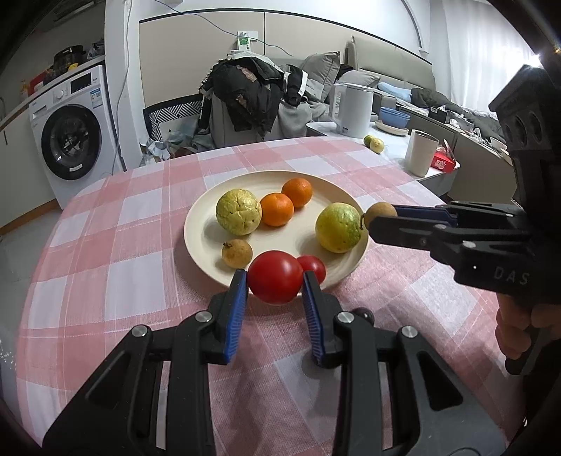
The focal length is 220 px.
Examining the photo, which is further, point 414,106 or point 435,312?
point 414,106

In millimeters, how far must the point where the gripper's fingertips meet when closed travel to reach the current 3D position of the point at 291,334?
59

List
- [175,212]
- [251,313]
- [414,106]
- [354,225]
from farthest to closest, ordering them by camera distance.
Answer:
[414,106] → [175,212] → [354,225] → [251,313]

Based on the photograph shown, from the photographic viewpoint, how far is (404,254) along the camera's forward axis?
21.6 centimetres

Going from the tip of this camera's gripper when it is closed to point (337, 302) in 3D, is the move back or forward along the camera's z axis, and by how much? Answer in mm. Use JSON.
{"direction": "back", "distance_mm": 41}

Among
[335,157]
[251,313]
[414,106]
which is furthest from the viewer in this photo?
[414,106]

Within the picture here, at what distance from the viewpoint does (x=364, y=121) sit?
0.746 metres

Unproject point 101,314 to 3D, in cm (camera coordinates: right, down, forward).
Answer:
(-16.7, 9.0, 14.2)

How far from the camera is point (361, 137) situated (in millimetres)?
790

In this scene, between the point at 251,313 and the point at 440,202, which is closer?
the point at 251,313

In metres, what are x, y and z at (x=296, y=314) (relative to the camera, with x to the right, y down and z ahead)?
(0.017, 0.076, 0.165)

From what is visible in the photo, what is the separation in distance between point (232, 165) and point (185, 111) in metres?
1.303

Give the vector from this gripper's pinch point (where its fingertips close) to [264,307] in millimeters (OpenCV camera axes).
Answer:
(-9, 37, 40)

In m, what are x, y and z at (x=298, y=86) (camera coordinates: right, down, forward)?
(0.133, -0.759, 1.038)

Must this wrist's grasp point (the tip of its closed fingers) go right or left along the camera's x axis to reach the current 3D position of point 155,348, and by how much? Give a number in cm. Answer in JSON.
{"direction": "left", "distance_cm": 4.5}

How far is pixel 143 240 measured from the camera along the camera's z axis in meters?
0.221

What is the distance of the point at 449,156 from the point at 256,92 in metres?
0.894

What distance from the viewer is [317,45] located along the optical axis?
4.292 feet

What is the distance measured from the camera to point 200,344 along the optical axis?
0.211 ft

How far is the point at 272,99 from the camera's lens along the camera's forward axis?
0.984 meters

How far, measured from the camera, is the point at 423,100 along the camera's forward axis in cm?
140.1

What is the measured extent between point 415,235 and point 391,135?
0.969 meters

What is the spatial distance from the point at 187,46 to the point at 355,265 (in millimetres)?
1625

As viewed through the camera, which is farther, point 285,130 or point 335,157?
point 285,130

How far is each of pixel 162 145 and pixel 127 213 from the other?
110.0 centimetres

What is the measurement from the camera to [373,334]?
0.065 metres

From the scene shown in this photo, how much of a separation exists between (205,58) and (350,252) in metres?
1.585
